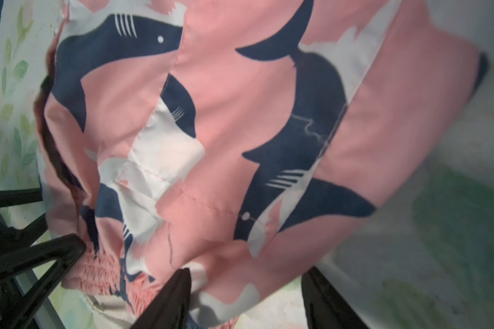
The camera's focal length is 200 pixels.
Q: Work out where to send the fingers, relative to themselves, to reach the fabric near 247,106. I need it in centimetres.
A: right 0.3 cm, up 6.4 cm and forward 4.2 cm
